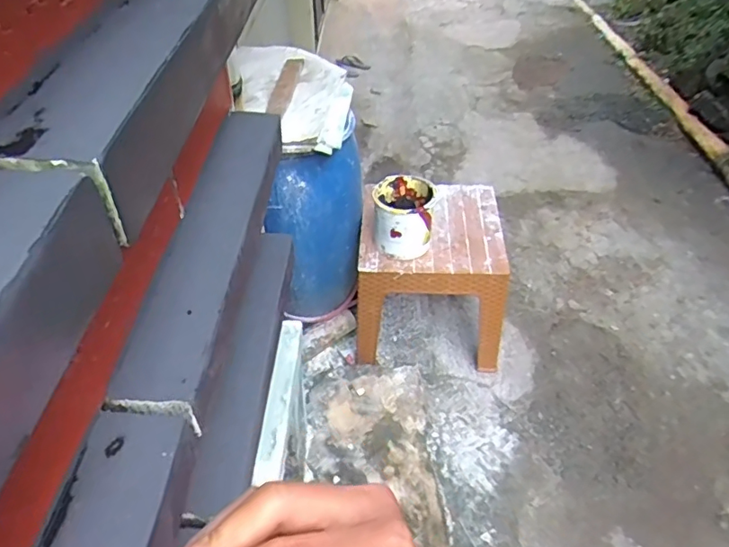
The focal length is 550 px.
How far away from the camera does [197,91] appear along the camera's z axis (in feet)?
1.789

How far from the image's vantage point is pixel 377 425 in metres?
1.768

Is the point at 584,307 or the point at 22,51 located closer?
the point at 22,51

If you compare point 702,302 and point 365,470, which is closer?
point 365,470

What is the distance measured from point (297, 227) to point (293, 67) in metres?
0.533

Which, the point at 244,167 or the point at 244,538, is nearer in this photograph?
the point at 244,538

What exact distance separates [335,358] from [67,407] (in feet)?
4.977

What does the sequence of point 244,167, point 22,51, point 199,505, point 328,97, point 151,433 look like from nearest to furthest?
1. point 22,51
2. point 151,433
3. point 199,505
4. point 244,167
5. point 328,97

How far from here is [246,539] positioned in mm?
209

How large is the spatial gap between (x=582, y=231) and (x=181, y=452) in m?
2.417

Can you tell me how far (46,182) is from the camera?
0.339 m

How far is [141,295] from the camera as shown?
2.052 ft

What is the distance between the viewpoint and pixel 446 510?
5.295 ft

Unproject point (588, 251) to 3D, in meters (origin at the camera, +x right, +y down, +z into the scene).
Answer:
(1.014, -0.100, 2.471)

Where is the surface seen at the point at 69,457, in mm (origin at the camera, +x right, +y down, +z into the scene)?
(-263, 164, 488)

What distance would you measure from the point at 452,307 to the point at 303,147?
1056 millimetres

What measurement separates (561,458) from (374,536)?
172.5cm

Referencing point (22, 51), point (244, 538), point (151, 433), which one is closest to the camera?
point (244, 538)

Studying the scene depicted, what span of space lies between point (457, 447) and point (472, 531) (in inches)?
10.34

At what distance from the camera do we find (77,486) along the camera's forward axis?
0.490 metres

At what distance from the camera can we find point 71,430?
0.491 metres

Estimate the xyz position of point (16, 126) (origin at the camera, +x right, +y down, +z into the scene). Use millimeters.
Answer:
(-244, -103, 383)

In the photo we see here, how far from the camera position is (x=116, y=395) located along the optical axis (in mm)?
553
